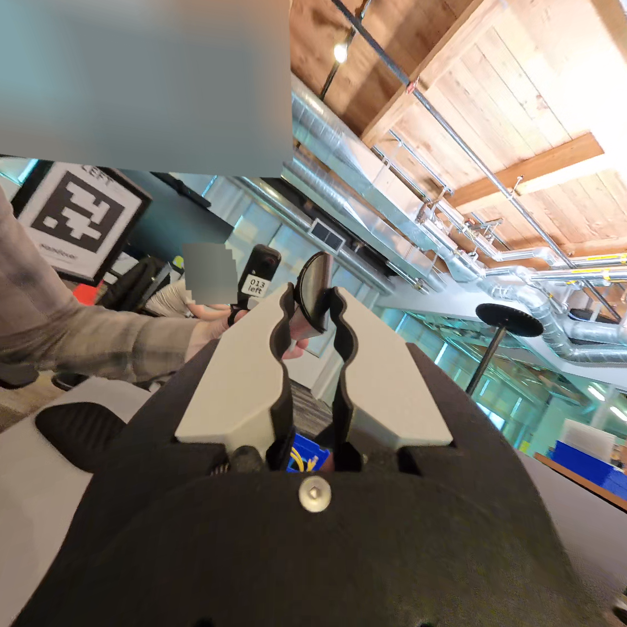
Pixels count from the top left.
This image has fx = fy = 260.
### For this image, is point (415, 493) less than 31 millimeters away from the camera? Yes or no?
no

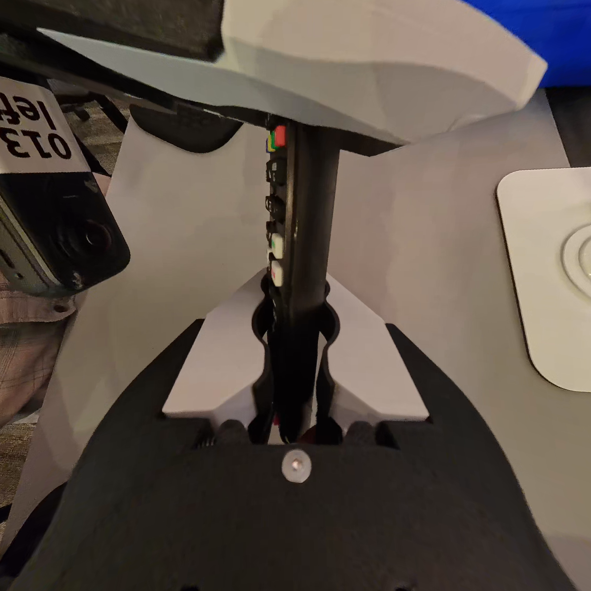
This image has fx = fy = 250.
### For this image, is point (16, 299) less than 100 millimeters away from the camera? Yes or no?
no

